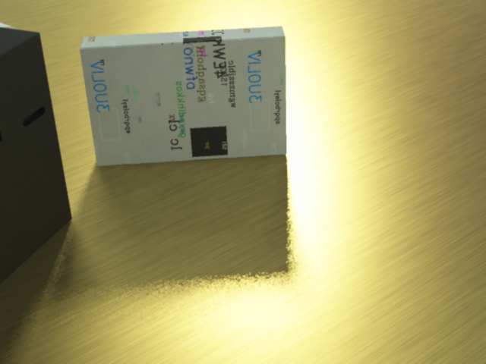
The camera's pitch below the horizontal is 31 deg.
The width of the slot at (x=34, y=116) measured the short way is 5 mm.
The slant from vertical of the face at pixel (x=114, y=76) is 0 deg.
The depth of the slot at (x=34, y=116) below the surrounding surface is 4 mm.
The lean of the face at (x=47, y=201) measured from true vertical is 0 deg.
